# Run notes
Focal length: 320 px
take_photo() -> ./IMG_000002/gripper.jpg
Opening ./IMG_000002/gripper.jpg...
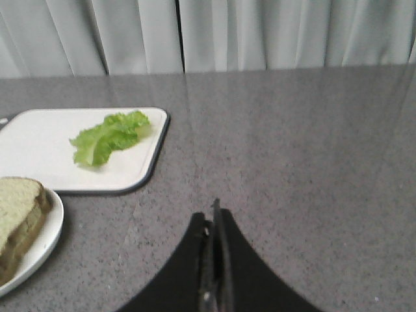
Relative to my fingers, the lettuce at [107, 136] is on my left.
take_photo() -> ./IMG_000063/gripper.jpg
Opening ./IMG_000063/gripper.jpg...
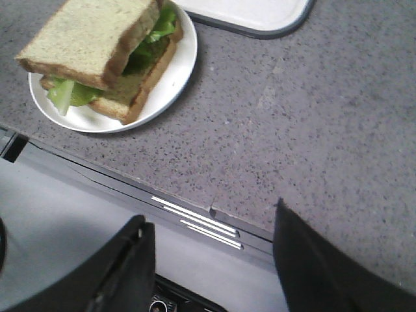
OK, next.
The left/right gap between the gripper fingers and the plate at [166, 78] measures 4.8 centimeters to the left.
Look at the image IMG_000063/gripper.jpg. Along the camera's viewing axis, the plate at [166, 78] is 34.2 centimeters out.
